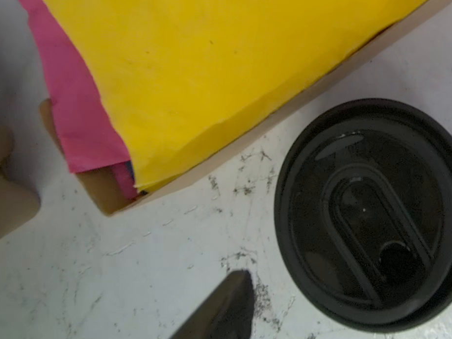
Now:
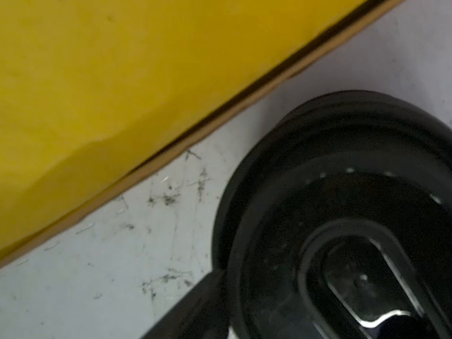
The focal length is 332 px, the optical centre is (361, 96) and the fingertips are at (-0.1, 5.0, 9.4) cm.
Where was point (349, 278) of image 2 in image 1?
[359, 215]
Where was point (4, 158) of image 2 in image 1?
[170, 131]
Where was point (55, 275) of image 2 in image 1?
[166, 246]
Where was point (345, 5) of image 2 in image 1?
[361, 38]
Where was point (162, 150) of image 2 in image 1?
[254, 126]
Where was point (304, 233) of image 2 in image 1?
[328, 173]
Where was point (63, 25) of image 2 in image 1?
[212, 57]
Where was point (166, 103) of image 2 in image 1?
[259, 98]
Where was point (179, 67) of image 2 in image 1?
[268, 78]
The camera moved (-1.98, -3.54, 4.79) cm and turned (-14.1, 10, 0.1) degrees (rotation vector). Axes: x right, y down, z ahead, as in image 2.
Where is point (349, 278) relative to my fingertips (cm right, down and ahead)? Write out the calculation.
Same point in image 1: (359, 215)
Lens distortion: small
Corrected for the turn = (359, 215) rotated by (14.1, -10, -0.1) degrees = (302, 130)
Shift in y = 130 - 278 = -148 px
Pixels from centre = 130 - 96 = 34 px
Depth = (focal length × move down - pixels from centre × move ahead) / shift = (332 × (-3.54) - 34 × 4.79) / (-148) = (-1175.28 - 162.86) / (-148) = -1338.14 / (-148) = 9.0 cm
Right of the camera ≈ -0.3 cm
Down from the camera ≈ 4.7 cm
Offset = (right, down, depth) - fingertips = (-0.3, 4.7, 9.0) - (-0.1, 5.0, 9.4) = (-0.2, -0.3, -0.4) cm
Would closing now pinch that exact spot? yes
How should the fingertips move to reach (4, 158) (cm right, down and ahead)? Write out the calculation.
Same point in image 1: (170, 131)
Lens distortion: small
Corrected for the turn = (170, 131) rotated by (14.1, -10, -0.1) degrees = (82, 48)
Shift in y = 48 - 158 = -110 px
Pixels from centre = 48 - 96 = -48 px
Depth = (focal length × move down - pixels from centre × move ahead) / shift = (332 × (-3.54) - (-48) × 4.79) / (-110) = (-1175.28 - (-229.92)) / (-110) = -945.36 / (-110) = 8.6 cm
Right of the camera = (x - centre x) × depth / focal length = (4 - 361) × 8.6 / 332 = -9.2 cm
Down from the camera = (y - centre y) × depth / focal length = (158 - 96) × 8.6 / 332 = 1.6 cm
Offset = (right, down, depth) - fingertips = (-9.2, 1.6, 8.6) - (-0.1, 5.0, 9.4) = (-9.1, -3.4, -0.8) cm
Would closing now pinch that exact spot? no
